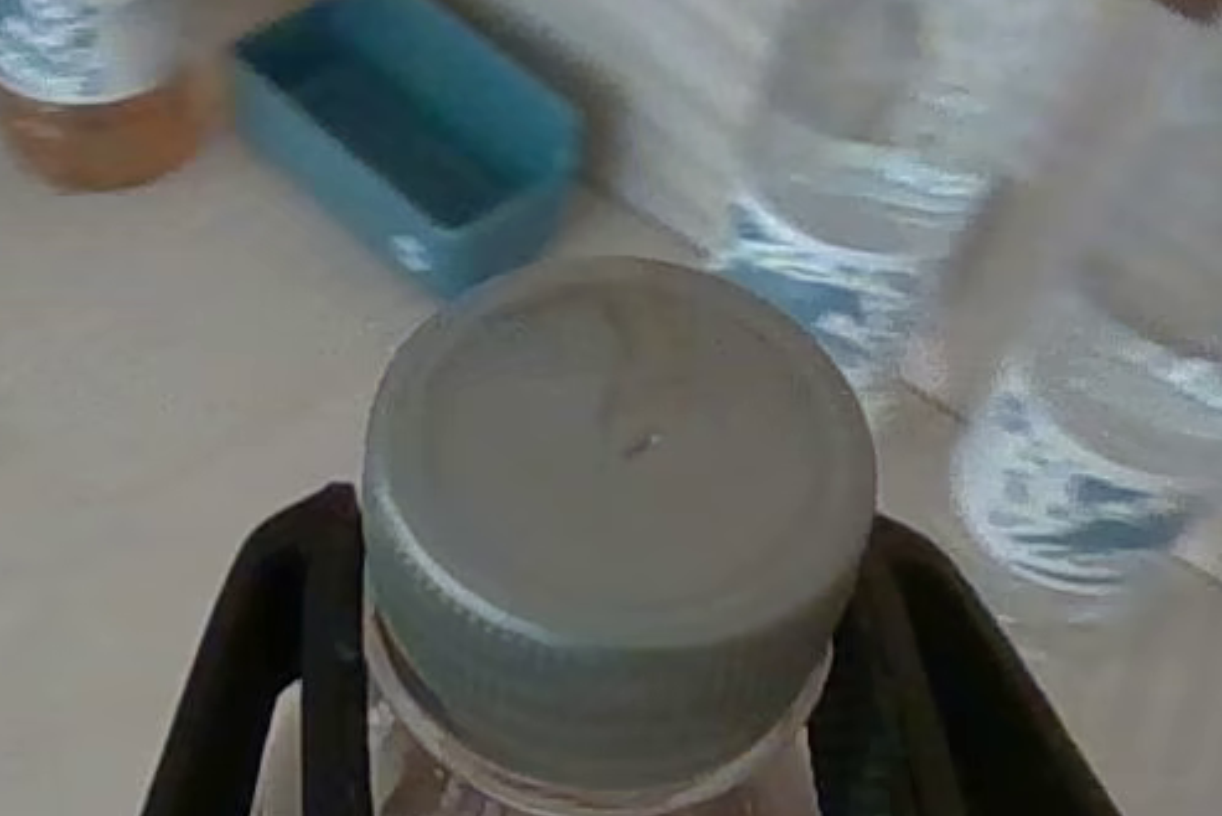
From the image, the width of the blue tissue box near <390, 107> is estimated at 7.2 centimeters.
